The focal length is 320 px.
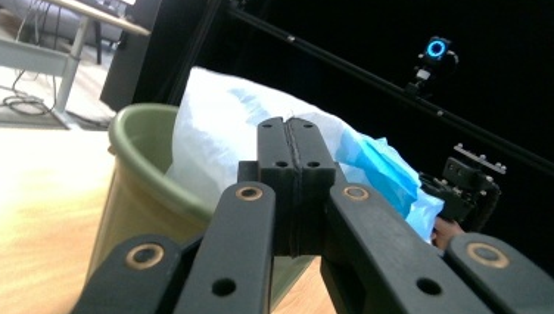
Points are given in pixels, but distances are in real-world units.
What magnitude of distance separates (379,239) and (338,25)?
4.856 ft

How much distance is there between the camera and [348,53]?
1384 millimetres

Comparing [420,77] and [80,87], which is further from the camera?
[80,87]

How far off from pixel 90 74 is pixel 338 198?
11.377 feet

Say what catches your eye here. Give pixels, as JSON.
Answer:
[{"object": "bag", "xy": [226, 126]}]

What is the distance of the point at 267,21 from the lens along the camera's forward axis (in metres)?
1.568

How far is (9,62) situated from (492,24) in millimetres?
2213

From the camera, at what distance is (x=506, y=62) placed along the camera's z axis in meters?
1.123

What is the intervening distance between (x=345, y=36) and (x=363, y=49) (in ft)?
0.335

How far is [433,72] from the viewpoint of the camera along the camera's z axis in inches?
47.99

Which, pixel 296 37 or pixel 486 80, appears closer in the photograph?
pixel 486 80

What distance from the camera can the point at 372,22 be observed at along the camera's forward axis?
52.28 inches

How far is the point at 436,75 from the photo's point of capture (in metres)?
1.216

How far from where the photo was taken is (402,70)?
1.282m

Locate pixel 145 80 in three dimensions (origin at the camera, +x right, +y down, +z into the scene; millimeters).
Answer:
(-763, -443, 1815)

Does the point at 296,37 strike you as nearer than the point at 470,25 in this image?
No

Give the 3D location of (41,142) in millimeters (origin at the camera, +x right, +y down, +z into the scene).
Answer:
(-393, -25, 516)

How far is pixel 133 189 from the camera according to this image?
0.203 meters
